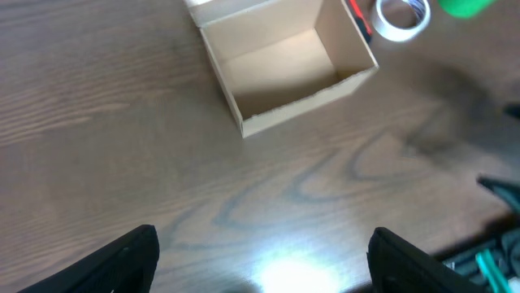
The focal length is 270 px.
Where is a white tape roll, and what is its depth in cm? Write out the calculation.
Location: (396, 33)
Edges: (371, 20), (429, 20)
Apparent size = 429 − 371 = 58 px
Actual size ≈ 9.2 cm
Depth = focal length × actual size / apparent size = 270 × 9.2 / 58 = 42.8 cm
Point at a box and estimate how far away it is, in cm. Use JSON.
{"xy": [291, 57], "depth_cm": 43.8}
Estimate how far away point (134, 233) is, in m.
0.083
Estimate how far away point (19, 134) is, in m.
0.400
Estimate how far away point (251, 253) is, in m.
0.386
